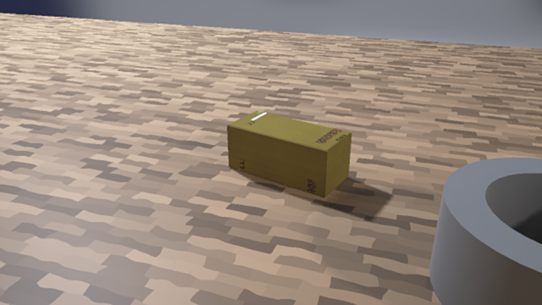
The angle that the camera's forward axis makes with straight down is 65 deg.
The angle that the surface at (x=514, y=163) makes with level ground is 0 deg.
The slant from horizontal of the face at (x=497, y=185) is 89 deg.
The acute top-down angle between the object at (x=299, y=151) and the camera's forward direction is 56 deg.
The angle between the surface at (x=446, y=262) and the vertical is 0 deg.
